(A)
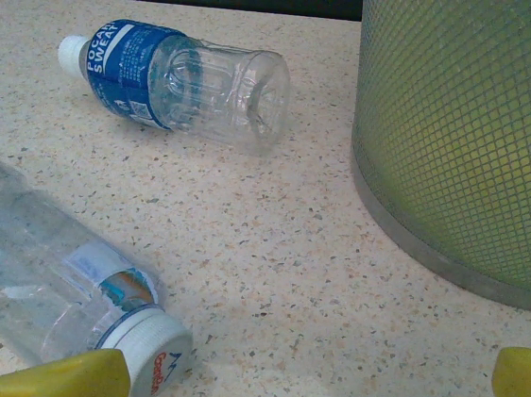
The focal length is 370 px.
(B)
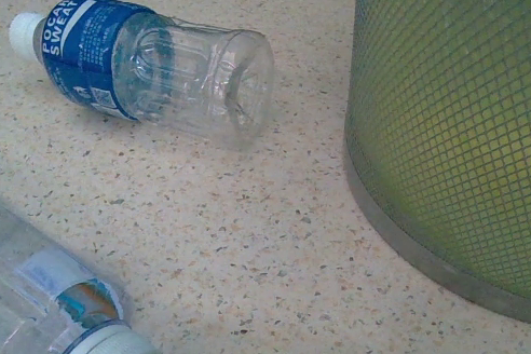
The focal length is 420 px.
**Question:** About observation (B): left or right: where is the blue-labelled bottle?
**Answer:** left

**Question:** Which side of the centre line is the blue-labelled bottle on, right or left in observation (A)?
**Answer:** left

